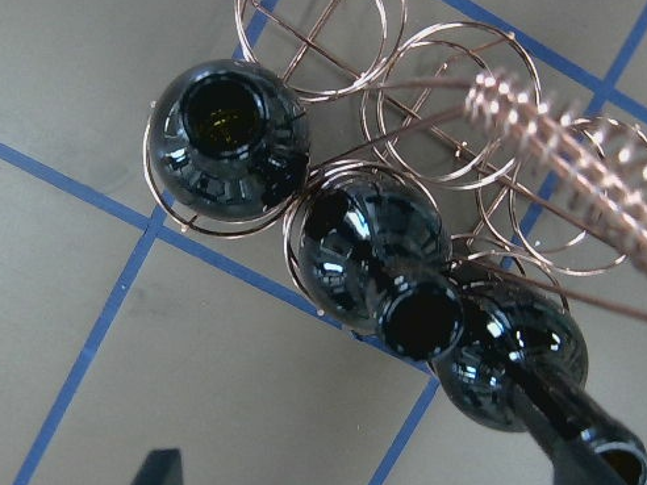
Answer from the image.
Operator: Give the 3D distance separating the surface at x=287, y=376 and the surface at x=205, y=308.
Robot: In the real scene, the surface at x=287, y=376 and the surface at x=205, y=308 are separated by 7.9 centimetres, point to point.
Operator: Find the depth of the surface at x=205, y=308.
Robot: Relative to the camera, the surface at x=205, y=308 sits at a depth of 44.0 centimetres.
Operator: does the surface at x=480, y=337 sit closer to the lens than the surface at x=551, y=20 does
Write 1 for yes and 0 for no.
Robot: 1
Operator: How far away from the viewer does the surface at x=375, y=36 sit?
Robot: From where the picture was taken, the surface at x=375, y=36 is about 41.5 centimetres away.
